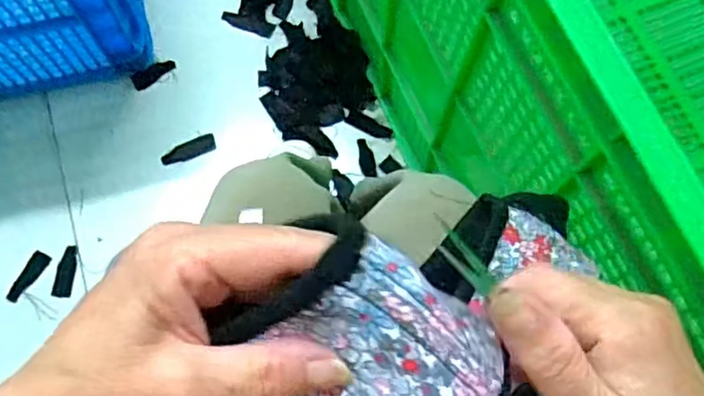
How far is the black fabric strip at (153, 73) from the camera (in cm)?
94.1
